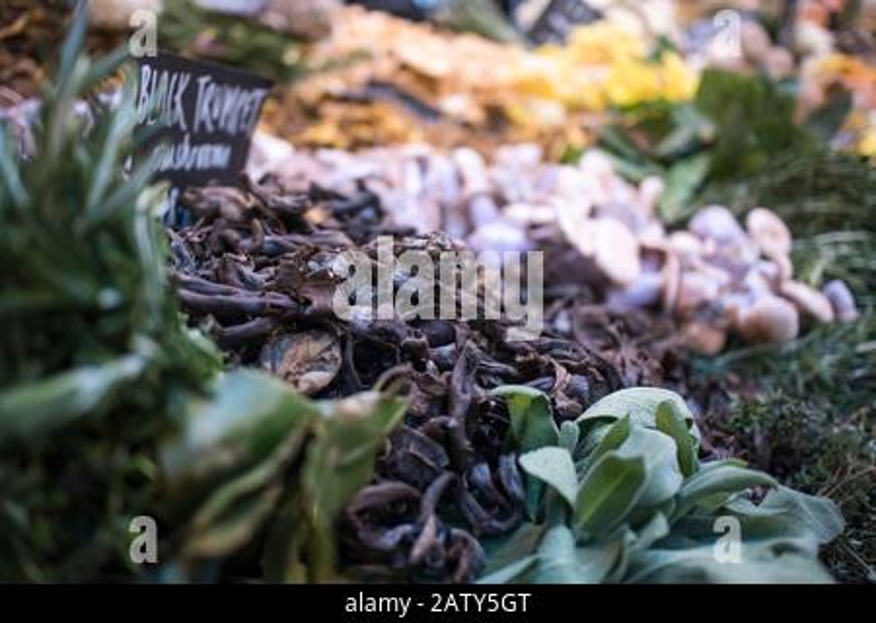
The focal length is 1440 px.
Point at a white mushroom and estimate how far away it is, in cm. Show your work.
Location: (616, 252)
Edges: (602, 219), (629, 283)
Span in the image = sqrt((629 - 602)^2 + (283 - 219)^2) = 69 px
Physical span ≈ 4.7 cm
Depth = focal length * physical span / span in the image = 1440 * 4.7 / 69 = 98.1 cm
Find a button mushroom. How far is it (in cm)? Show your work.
Location: (767, 320)
Edges: (736, 324), (799, 318)
Span in the image = sqrt((799 - 736)^2 + (324 - 318)^2) = 63 px
Physical span ≈ 4.2 cm
Depth = focal length * physical span / span in the image = 1440 * 4.2 / 63 = 96.0 cm
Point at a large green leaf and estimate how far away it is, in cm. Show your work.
Location: (236, 425)
Edges: (164, 464), (300, 396)
Span in the image = sqrt((300 - 164)^2 + (464 - 396)^2) = 152 px
Physical span ≈ 5.9 cm
Depth = focal length * physical span / span in the image = 1440 * 5.9 / 152 = 55.9 cm
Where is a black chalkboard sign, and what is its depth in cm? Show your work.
Location: (197, 117)
Edges: (168, 53), (226, 182)
Span in the image = sqrt((226 - 168)^2 + (182 - 53)^2) = 141 px
Physical span ≈ 8.4 cm
Depth = focal length * physical span / span in the image = 1440 * 8.4 / 141 = 85.8 cm
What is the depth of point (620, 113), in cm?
129.6
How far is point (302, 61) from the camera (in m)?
1.18
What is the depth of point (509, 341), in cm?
73.9
